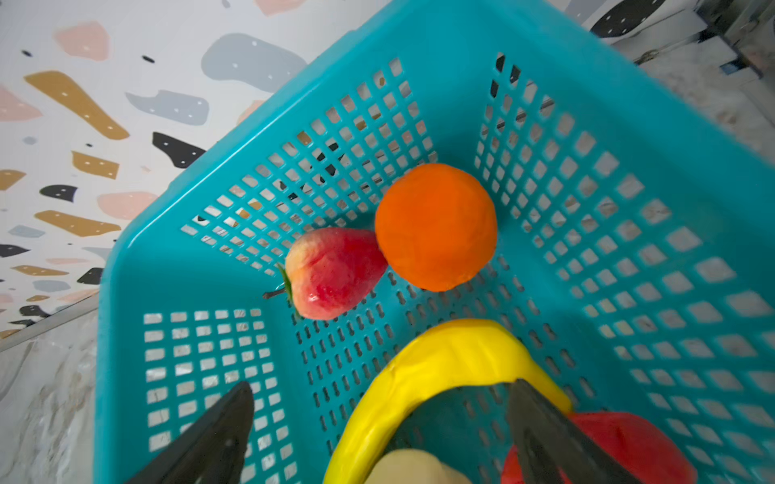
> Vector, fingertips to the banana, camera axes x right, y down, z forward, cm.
(3.3, 1.1, 5.3)
